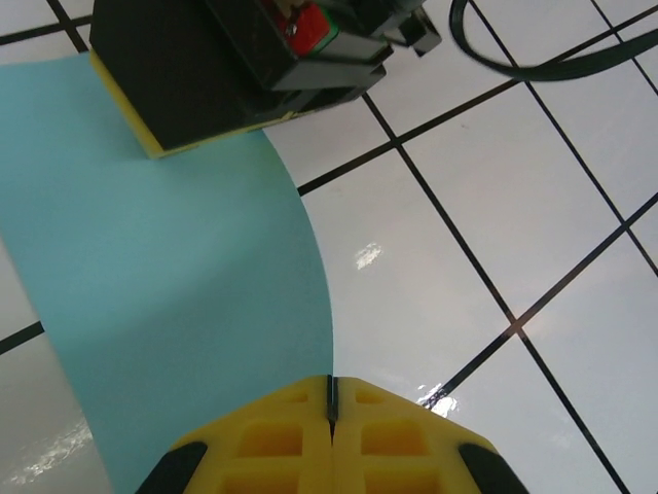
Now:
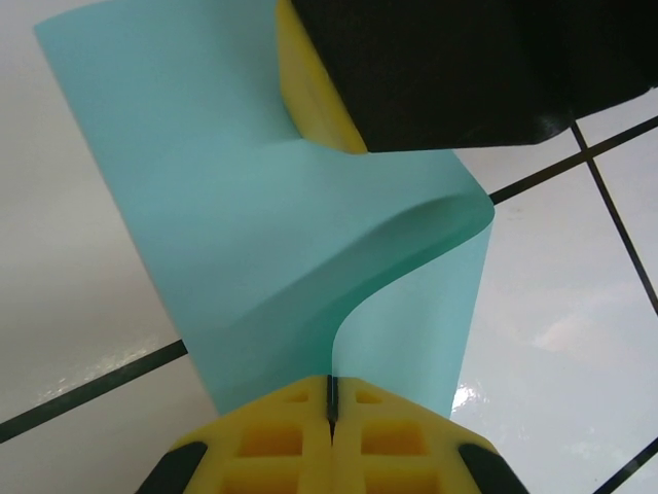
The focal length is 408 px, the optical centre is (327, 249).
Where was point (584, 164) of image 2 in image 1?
[394, 150]
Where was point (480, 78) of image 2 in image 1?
[190, 90]
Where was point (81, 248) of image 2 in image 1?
out of view
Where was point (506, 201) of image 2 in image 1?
[326, 186]
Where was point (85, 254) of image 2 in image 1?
out of view
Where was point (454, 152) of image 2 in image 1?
[277, 153]
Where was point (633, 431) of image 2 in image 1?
[458, 357]
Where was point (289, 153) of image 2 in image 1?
[132, 169]
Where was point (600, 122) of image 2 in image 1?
[406, 117]
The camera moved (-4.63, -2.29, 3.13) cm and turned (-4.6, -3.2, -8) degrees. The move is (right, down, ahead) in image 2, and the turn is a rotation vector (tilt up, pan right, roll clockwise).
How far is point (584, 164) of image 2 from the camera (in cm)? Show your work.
Same point in image 1: (394, 150)
Lens distortion: small
With the camera's turn undone = (394, 150) rotated by (4.6, 3.2, 8) degrees = (435, 126)
Shift in x = 435 - 584 = -149 px
Pixels from centre = 435 - 327 = 108 px
Depth = (focal length * move right - pixels from centre * move ahead) / shift = (408 * (-4.63) - 108 * 3.13) / (-149) = (-1889.04 - 338.04) / (-149) = -2227.08 / (-149) = 14.9 cm
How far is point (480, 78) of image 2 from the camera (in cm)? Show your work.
Same point in image 1: (190, 90)
Lens distortion: small
With the camera's turn undone = (190, 90) rotated by (4.6, 3.2, 8) degrees = (236, 37)
Shift in x = 236 - 480 = -244 px
Pixels from centre = 236 - 327 = -91 px
Depth = (focal length * move right - pixels from centre * move ahead) / shift = (408 * (-4.63) - (-91) * 3.13) / (-244) = (-1889.04 - (-284.83)) / (-244) = -1604.21 / (-244) = 6.6 cm
